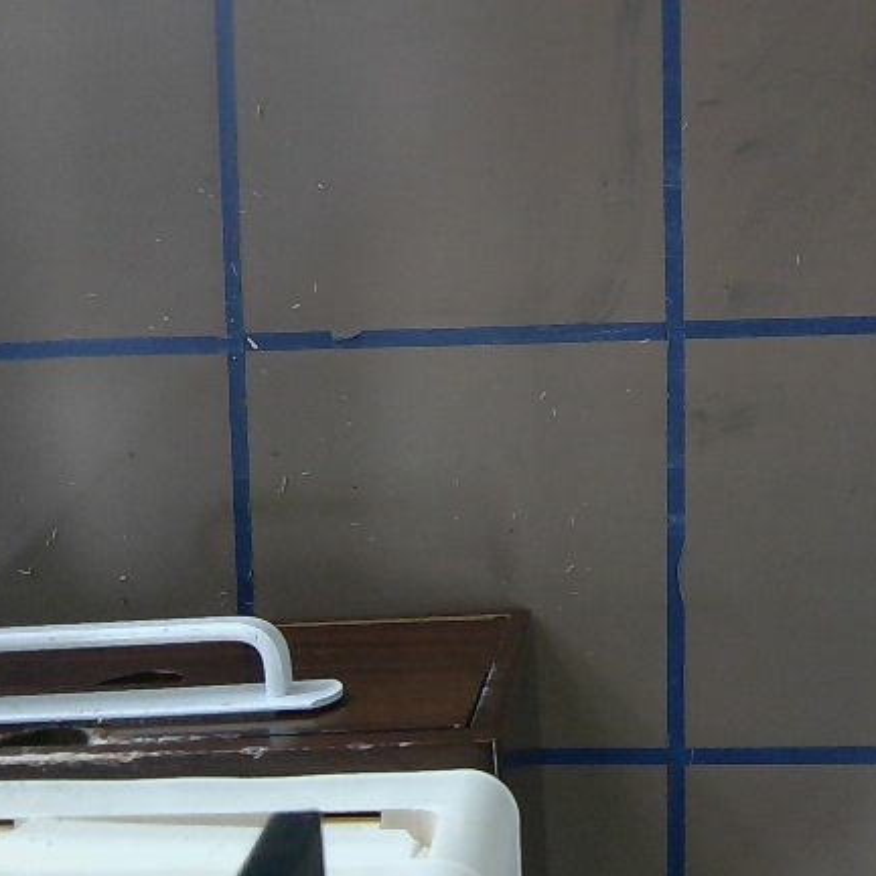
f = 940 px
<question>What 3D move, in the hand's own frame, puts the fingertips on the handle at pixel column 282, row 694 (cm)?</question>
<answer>left by 12.1 cm / down by 5.5 cm / forward by 23.7 cm</answer>
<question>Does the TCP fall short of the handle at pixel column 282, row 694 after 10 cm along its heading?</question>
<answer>yes</answer>
